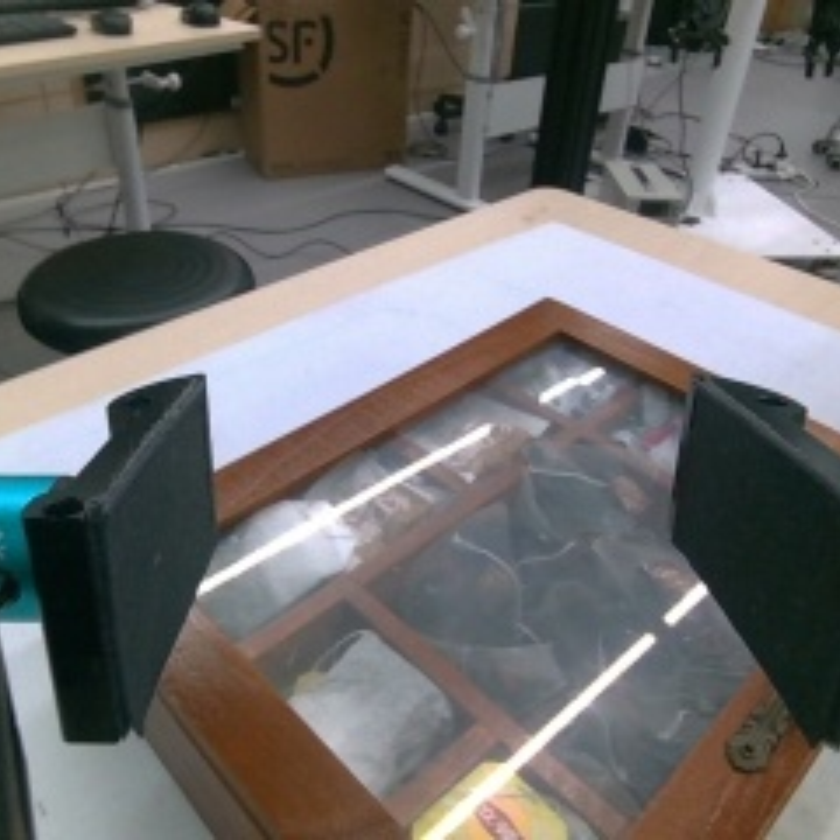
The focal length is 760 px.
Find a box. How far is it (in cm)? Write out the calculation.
Location: (323, 71)
Edge pixels: (243, 89), (404, 89)
Size in pixels = 404 - 243 = 161 px
Real size: about 53.6 cm
Distance = focal length * real size / size in pixels = 760 * 53.6 / 161 = 253.0 cm
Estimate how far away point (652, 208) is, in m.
2.024
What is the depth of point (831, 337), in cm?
49.1
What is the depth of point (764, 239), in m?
2.144
